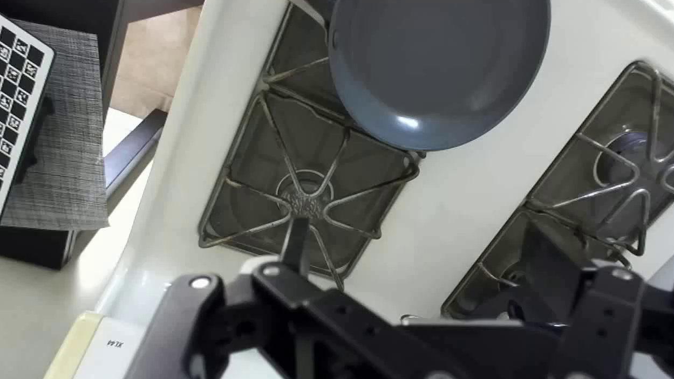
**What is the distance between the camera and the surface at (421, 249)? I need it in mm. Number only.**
591

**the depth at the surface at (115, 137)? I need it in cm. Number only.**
120.4

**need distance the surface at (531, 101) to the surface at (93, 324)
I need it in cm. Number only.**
56.0

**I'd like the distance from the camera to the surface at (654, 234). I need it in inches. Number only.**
25.1

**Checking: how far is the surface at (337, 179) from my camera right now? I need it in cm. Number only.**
51.7

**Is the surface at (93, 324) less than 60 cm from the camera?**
yes

